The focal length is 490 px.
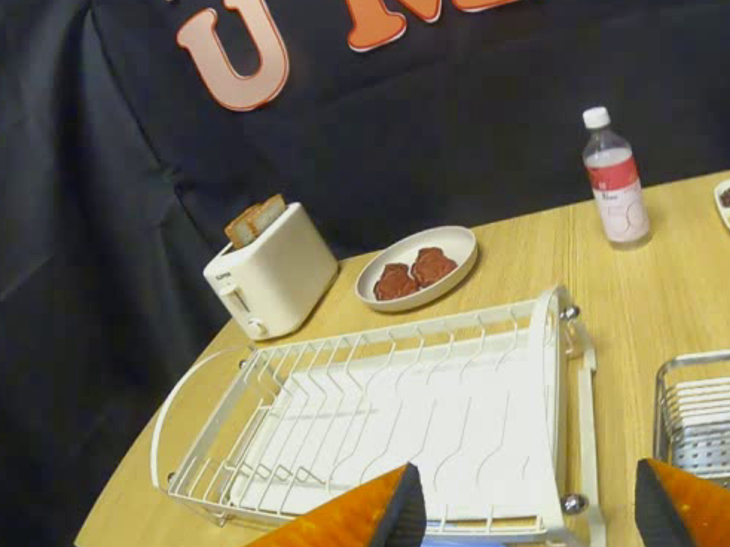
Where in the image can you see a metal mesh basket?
(721, 421)

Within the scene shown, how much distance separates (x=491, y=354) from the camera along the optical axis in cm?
46.6

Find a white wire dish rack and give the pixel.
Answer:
(387, 418)

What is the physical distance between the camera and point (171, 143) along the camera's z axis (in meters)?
1.099

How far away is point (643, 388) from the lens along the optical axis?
0.337m

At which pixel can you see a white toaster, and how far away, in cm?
[271, 269], 72.6 cm

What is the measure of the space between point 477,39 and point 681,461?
66.9cm

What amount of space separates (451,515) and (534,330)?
183 mm

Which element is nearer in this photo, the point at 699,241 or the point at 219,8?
the point at 699,241

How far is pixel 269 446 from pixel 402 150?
56.9 centimetres

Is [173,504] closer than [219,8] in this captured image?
Yes

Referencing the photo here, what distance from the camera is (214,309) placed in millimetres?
1238

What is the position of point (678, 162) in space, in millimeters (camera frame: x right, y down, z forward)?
(445, -193, 586)

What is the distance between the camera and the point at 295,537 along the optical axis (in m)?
0.105

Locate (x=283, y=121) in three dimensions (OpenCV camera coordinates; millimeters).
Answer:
(-173, -327, 893)

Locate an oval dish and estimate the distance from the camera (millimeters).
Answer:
[417,269], 691 millimeters

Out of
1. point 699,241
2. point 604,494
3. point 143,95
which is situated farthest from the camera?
point 143,95

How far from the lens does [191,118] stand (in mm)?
1016

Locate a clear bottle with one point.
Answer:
(614, 177)

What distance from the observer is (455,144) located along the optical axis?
0.751 m

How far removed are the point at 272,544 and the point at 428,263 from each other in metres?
0.606

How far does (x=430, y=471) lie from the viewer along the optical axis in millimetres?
379
